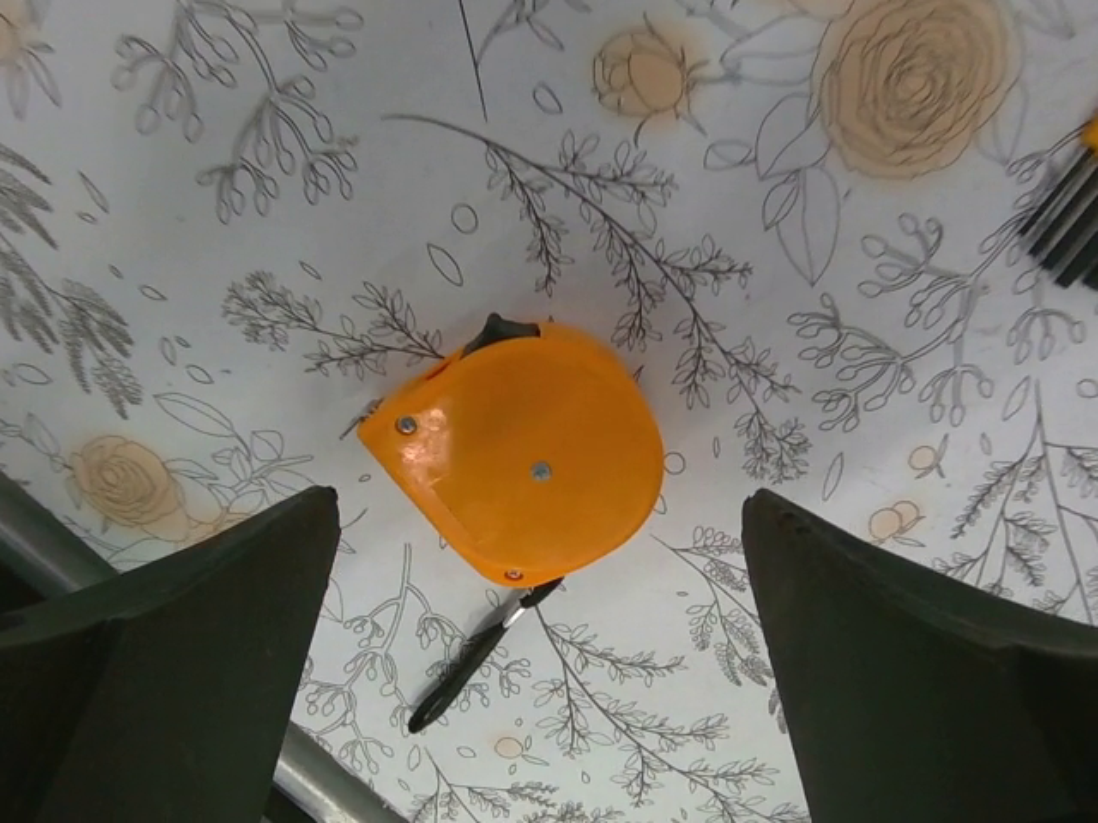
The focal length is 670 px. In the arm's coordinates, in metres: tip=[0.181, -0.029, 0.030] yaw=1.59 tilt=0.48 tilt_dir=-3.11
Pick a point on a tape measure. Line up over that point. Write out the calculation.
Tape measure: at (532, 436)
Going straight down, the gripper lands at: (536, 500)
Offset right in the image ≈ -0.001 m
Offset up in the image ≈ 0.016 m
Image right, in the arm's axes = (cos(yaw), sin(yaw)) = (cos(1.59), sin(1.59)) = (-0.019, 1.000)
Image up, in the arm's axes = (-sin(yaw), cos(yaw)) = (-1.000, -0.019)
Move = offset right × image right + offset up × image up = -0.001 × (-0.019, 1.000) + 0.016 × (-1.000, -0.019) = (-0.016, -0.001) m
Goal = tip + move = (0.181, -0.029) + (-0.016, -0.001) = (0.165, -0.030) m
Length of the move = √((-0.016)² + (-0.001)²) = 0.016 m
Lined up before the move (within 0.02 m)? 0.016 < 0.02, so yes
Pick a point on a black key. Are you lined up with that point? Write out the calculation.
Black key: at (481, 645)
Going straight down, the gripper lands at: (536, 500)
Offset right in the image ≈ -0.016 m
Offset up in the image ≈ -0.058 m
Image right, in the arm's axes = (cos(yaw), sin(yaw)) = (cos(1.59), sin(1.59)) = (-0.019, 1.000)
Image up, in the arm's axes = (-sin(yaw), cos(yaw)) = (-1.000, -0.019)
Move = offset right × image right + offset up × image up = -0.016 × (-0.019, 1.000) + (-0.058) × (-1.000, -0.019) = (0.058, -0.015) m
Goal = tip + move = (0.181, -0.029) + (0.058, -0.015) = (0.239, -0.044) m
Length of the move = √(0.058² + (-0.015)²) = 0.060 m
Lined up (within 0.02 m)? 0.060 ≥ 0.02, so no
